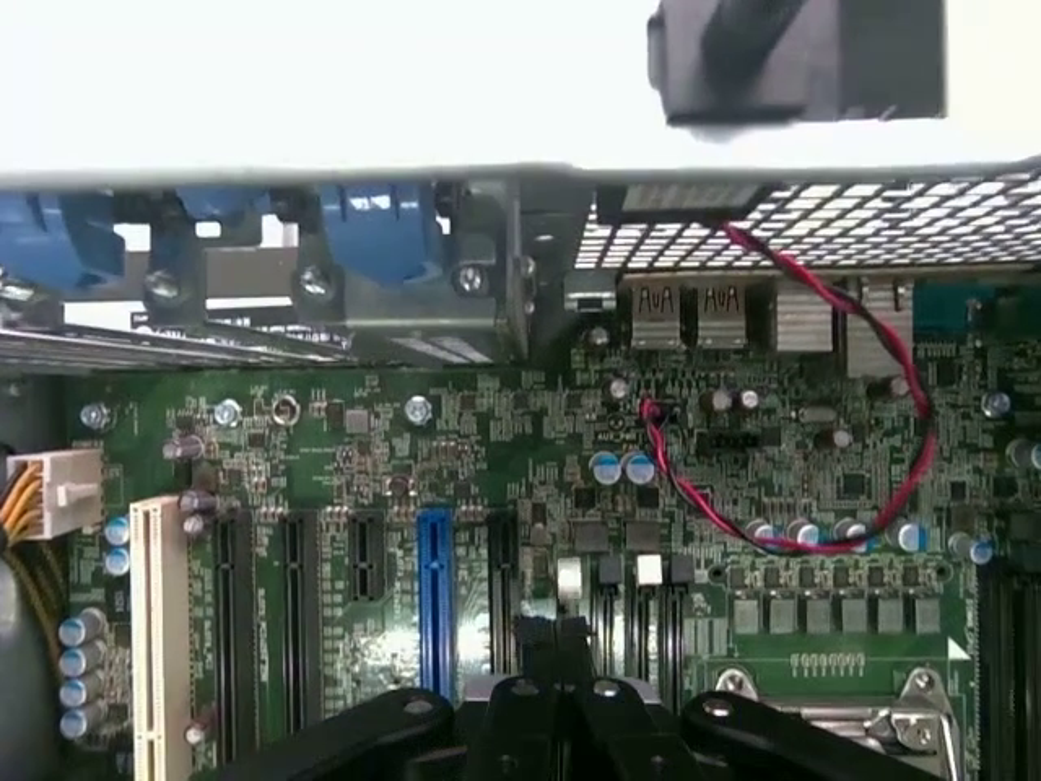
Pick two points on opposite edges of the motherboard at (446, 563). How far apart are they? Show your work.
Physical span ~ 27.4 cm
Edge pixels: (70, 570), (992, 555)
Span in the image = sqrt((992 - 70)**2 + (570 - 555)**2) = 922 px
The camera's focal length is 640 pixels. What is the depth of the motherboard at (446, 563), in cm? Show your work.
Depth = focal length * physical span / span in the image = 640 * 27.4 / 922 = 19.0 cm
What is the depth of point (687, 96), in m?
0.042
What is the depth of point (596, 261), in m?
0.145
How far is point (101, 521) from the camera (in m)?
0.196
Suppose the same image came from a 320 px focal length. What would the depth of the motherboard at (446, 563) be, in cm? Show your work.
Depth = focal length * physical span / span in the image = 320 * 27.4 / 922 = 9.5 cm
